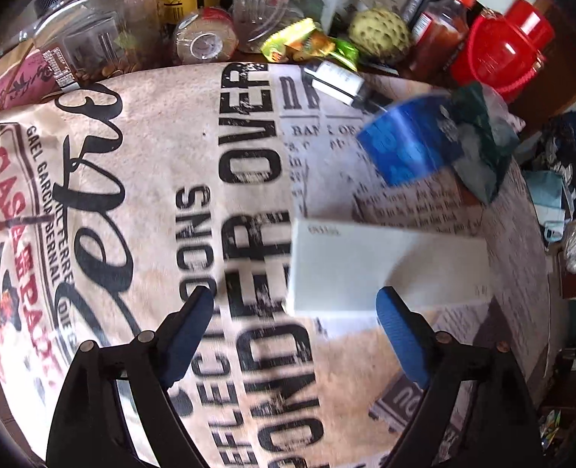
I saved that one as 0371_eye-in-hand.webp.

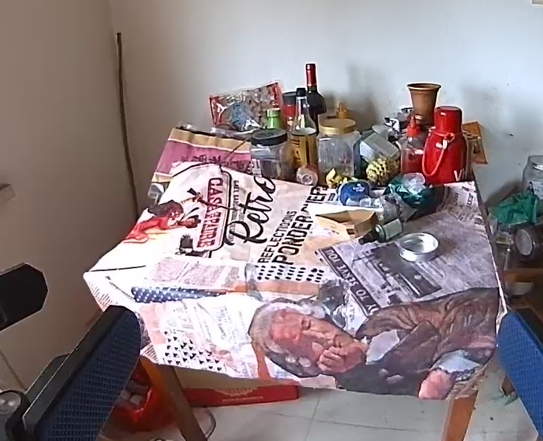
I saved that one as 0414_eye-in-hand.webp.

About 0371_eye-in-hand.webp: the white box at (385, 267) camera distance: 11.9 centimeters
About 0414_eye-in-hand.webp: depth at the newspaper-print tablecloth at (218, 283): 72.4 centimeters
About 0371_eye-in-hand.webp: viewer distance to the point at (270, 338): 11.4 centimeters
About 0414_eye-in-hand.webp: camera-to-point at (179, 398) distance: 97.2 centimeters
